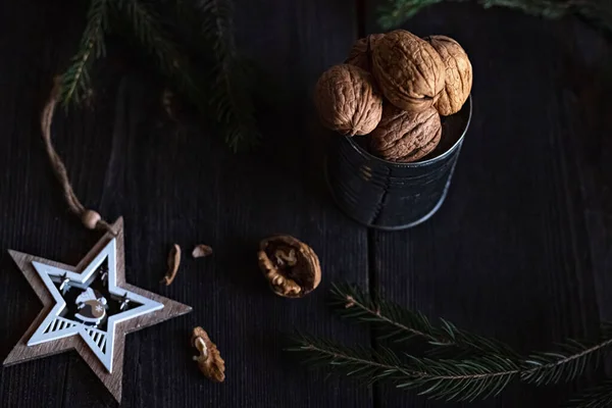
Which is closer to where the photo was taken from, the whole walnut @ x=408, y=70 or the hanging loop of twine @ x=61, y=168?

whole walnut

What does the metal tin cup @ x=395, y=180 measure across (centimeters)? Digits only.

7.0

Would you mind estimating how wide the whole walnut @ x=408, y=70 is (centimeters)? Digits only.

3.2

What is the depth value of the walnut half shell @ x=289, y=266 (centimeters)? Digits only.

66.9

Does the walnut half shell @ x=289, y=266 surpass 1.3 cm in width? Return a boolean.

True

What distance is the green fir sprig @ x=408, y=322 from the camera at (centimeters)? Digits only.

64.7

